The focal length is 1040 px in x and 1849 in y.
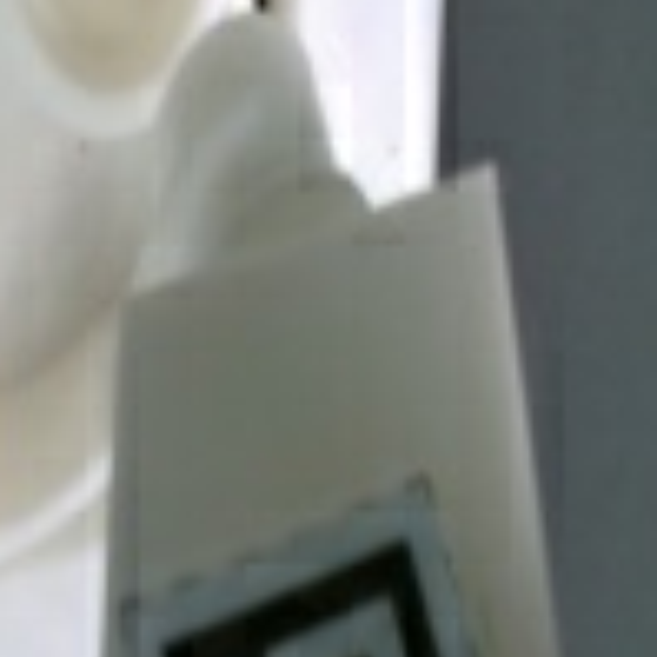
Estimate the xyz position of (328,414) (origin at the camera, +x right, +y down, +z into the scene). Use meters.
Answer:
(0.000, 0.004, 0.084)

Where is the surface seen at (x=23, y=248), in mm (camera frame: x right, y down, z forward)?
(-50, -7, 170)

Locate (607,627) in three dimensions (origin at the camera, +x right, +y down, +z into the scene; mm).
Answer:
(66, 40, 251)

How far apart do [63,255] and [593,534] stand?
0.128 metres

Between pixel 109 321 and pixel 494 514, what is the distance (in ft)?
0.348

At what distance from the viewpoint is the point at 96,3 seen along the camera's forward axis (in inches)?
6.00

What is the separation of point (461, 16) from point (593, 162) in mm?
35

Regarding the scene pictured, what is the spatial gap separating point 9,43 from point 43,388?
0.042 metres

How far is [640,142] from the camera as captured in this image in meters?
0.206

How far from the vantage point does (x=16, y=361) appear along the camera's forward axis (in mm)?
175

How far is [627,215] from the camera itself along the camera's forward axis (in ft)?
0.691

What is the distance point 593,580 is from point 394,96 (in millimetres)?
116

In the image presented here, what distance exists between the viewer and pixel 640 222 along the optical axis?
8.36 inches

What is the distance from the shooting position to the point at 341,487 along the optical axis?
8.2cm

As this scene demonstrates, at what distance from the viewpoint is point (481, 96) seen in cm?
19.4

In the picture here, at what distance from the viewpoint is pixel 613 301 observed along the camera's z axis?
0.713 ft

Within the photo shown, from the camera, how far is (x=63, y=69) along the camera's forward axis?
14.6cm
